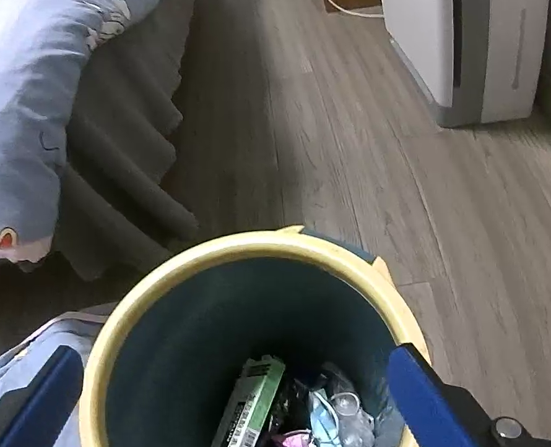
**Which sits in front relative to the camera, pixel (x=203, y=314) or pixel (x=392, y=329)? Tell me briefly.**
Of the two, pixel (x=203, y=314) and pixel (x=392, y=329), the one nearest the camera is pixel (x=392, y=329).

**need distance the green box at (x=249, y=413) to pixel (x=169, y=190)
Use metres. Tell me briefly.**
The green box at (x=249, y=413) and pixel (x=169, y=190) are 0.518 m apart.

**Estimate the real-world distance between pixel (x=172, y=250) and pixel (x=23, y=118). Use metres. Tell me briefly.**
The actual distance between pixel (x=172, y=250) and pixel (x=23, y=118) is close to 0.317 m.

